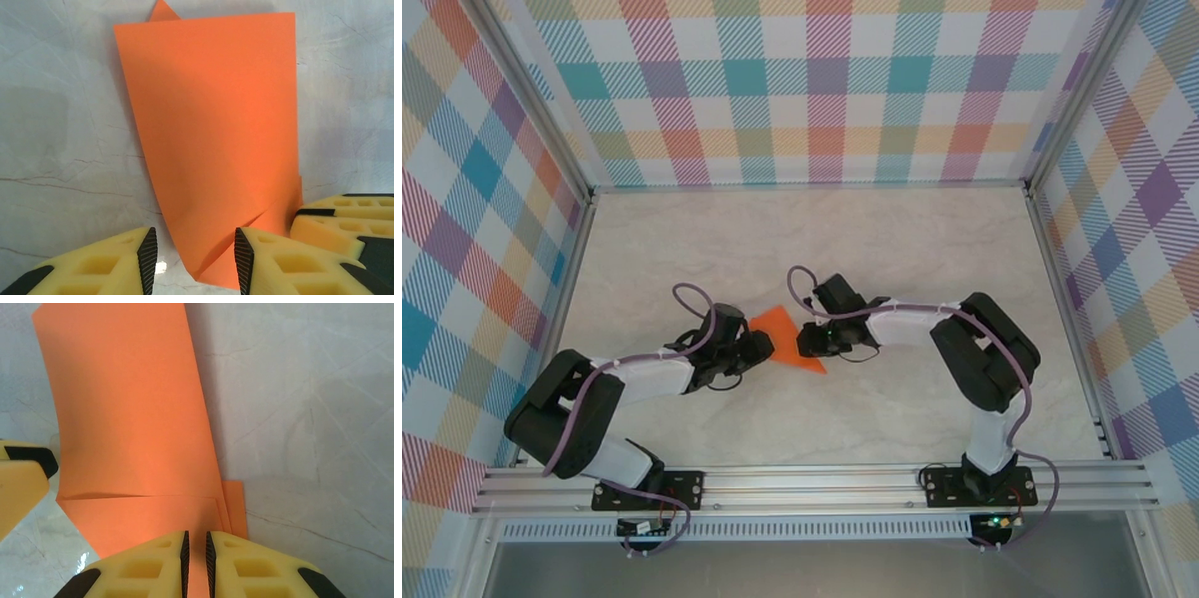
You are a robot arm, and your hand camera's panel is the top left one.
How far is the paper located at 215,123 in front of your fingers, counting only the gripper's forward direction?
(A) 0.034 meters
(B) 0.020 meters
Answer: A
